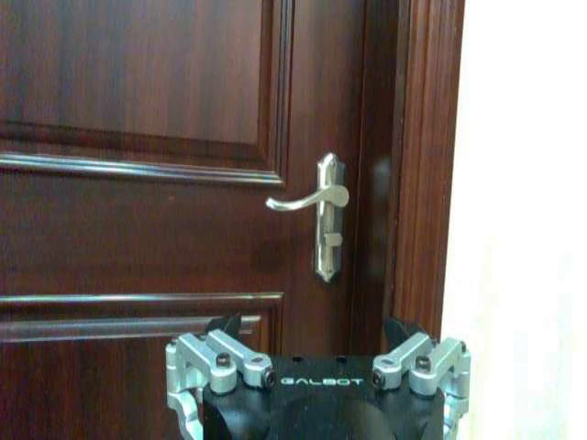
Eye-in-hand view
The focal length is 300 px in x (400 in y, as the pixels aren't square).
The estimated depth of pixel x=519, y=263 from the camera is 41.9 cm.
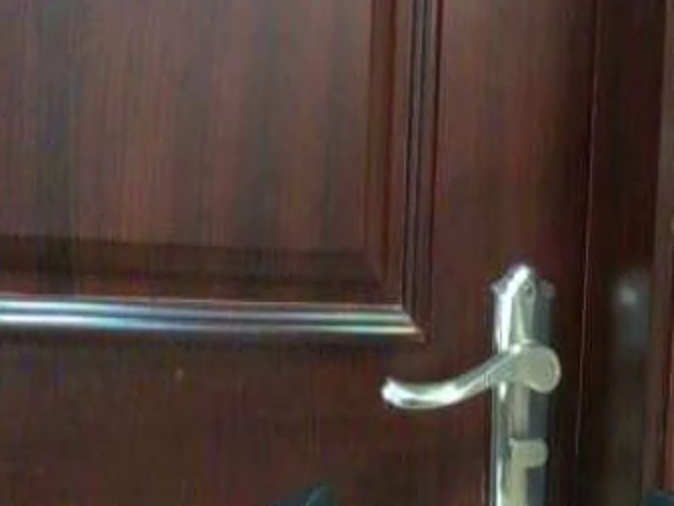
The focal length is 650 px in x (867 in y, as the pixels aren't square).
The estimated depth of pixel x=247, y=33 from the camera is 42.4 cm.
